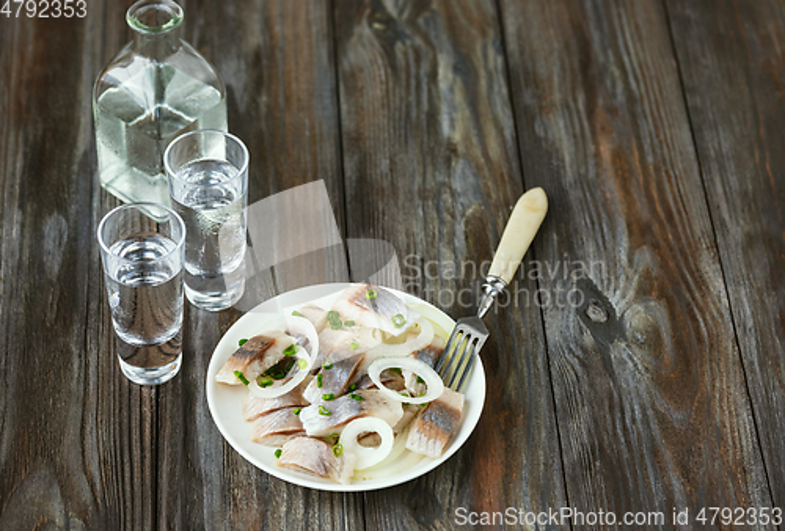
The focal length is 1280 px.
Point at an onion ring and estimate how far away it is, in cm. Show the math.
Position in the image: (410, 366)
Edge pixels: (368, 368), (443, 388)
Size in pixels = sqrt((443 - 368)^2 + (388 - 368)^2) = 78 px
Real size ≈ 5.0 cm
Depth = focal length * real size / size in pixels = 1280 * 5.0 / 78 = 82.1 cm
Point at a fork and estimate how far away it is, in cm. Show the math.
Position in the image: (492, 289)
Edge pixels: (446, 385), (540, 189)
Size in pixels = sqrt((540 - 446)^2 + (385 - 189)^2) = 217 px
Real size ≈ 15.4 cm
Depth = focal length * real size / size in pixels = 1280 * 15.4 / 217 = 90.8 cm
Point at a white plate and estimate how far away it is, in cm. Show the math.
Position in the image: (264, 454)
Edge pixels: (208, 376), (478, 420)
Size in pixels = sqrt((478 - 208)^2 + (420 - 376)^2) = 274 px
Real size ≈ 17.4 cm
Depth = focal length * real size / size in pixels = 1280 * 17.4 / 274 = 81.3 cm
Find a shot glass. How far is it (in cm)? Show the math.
Position in the image: (145, 288)
Edge pixels: (138, 203), (153, 384)
Size in pixels = sqrt((153 - 138)^2 + (384 - 203)^2) = 182 px
Real size ≈ 11.6 cm
Depth = focal length * real size / size in pixels = 1280 * 11.6 / 182 = 81.6 cm
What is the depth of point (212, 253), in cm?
87.3
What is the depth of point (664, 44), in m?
1.11
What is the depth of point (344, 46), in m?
1.10
